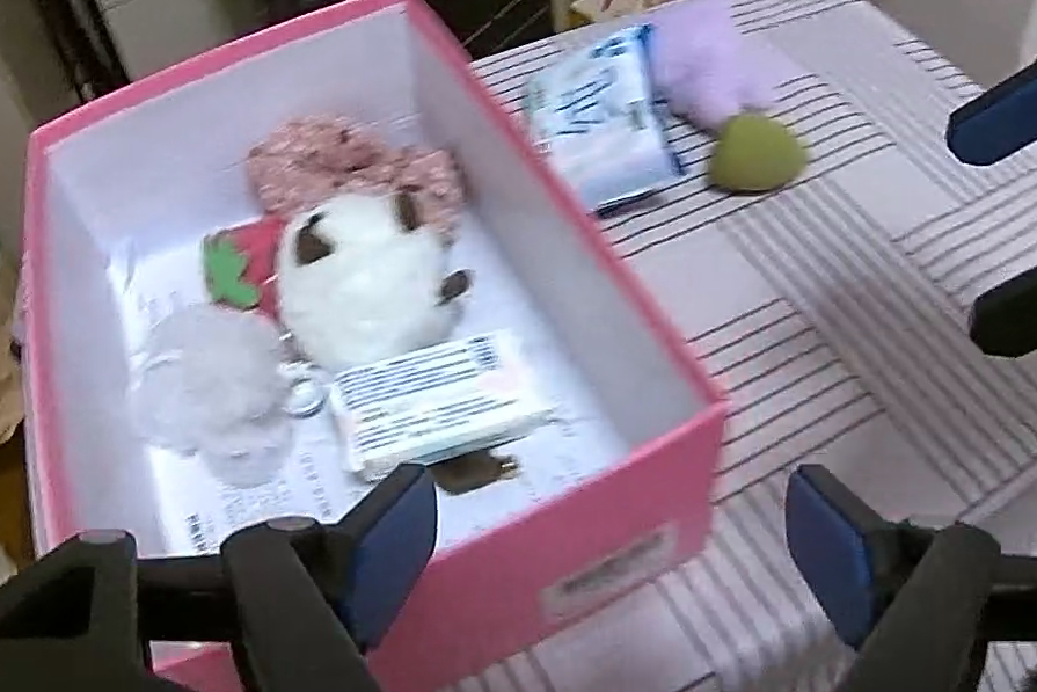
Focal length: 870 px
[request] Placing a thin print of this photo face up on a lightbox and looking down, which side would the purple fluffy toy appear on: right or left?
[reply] right
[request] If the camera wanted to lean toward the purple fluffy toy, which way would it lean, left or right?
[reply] right
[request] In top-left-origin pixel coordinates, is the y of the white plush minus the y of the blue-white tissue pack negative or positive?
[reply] positive
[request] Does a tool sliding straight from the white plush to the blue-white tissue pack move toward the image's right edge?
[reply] yes
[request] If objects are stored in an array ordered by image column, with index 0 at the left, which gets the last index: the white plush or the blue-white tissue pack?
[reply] the blue-white tissue pack
